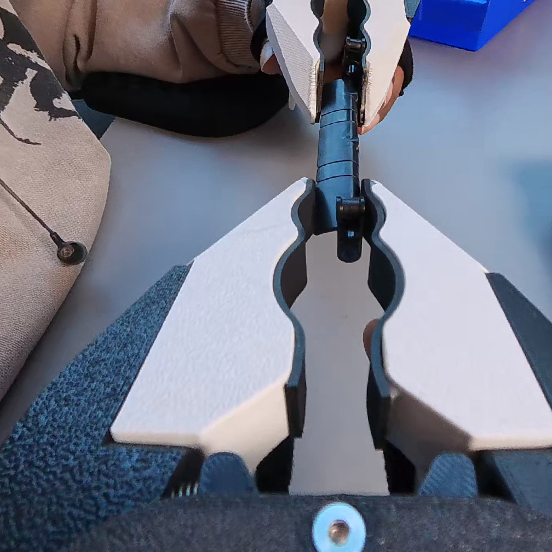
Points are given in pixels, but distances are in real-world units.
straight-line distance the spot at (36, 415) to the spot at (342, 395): 6 inches
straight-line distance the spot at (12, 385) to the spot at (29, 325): 1 inch
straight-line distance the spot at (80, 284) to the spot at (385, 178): 8 inches
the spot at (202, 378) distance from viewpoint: 3 inches
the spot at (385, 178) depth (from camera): 11 inches
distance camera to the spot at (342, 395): 8 inches
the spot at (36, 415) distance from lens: 3 inches
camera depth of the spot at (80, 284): 10 inches
